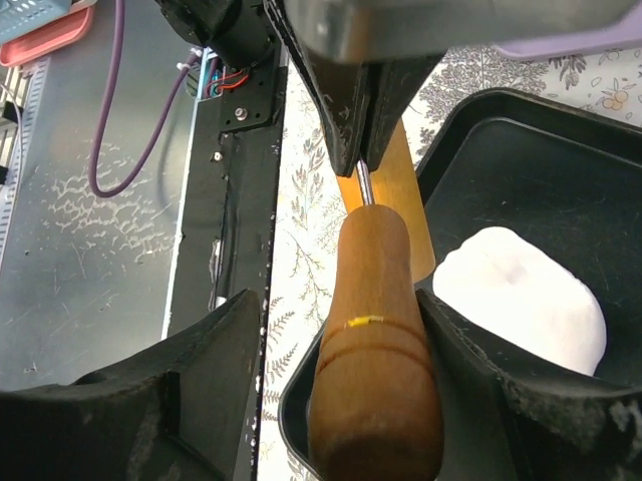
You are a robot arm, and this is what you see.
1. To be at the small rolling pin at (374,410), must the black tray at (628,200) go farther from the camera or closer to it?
closer
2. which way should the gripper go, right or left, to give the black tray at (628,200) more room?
left
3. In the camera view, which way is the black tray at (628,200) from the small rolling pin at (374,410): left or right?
right
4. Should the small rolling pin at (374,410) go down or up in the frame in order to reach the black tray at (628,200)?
up
